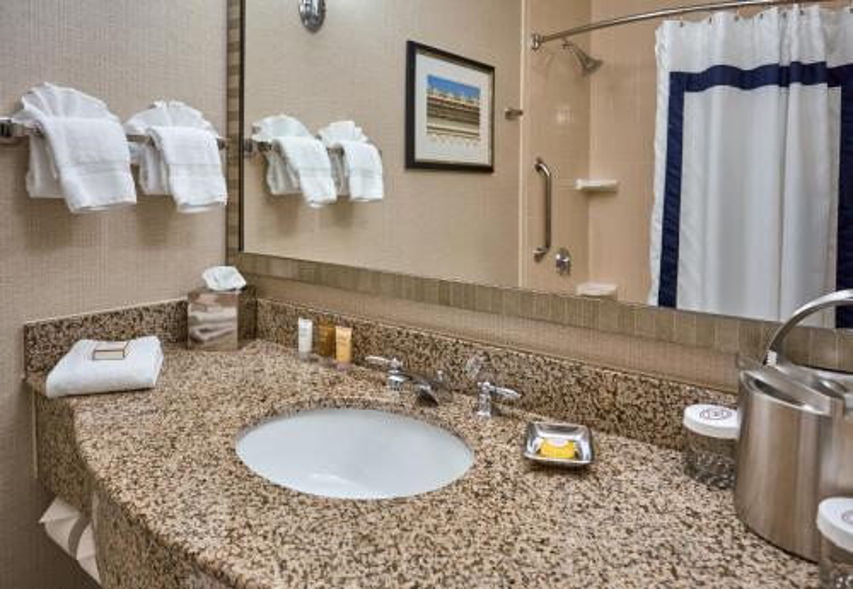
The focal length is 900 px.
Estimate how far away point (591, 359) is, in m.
1.51
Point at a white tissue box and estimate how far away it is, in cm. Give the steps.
Position in the image: (214, 320)
Opposite edges: (210, 350), (217, 291)
Size in the image = √((217 − 210)² + (350 − 291)²) = 59 px
Real size ≈ 12.9 cm
Depth = focal length × real size / size in the image = 900 × 12.9 / 59 = 196.8 cm
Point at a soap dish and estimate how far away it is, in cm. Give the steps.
Position in the image: (558, 436)
Opposite edges: (528, 437), (591, 448)
Size in the image = √((591 − 528)² + (448 − 437)²) = 64 px
Real size ≈ 10.1 cm
Depth = focal length × real size / size in the image = 900 × 10.1 / 64 = 142.0 cm
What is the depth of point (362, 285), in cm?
183.2
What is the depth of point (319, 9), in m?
1.98
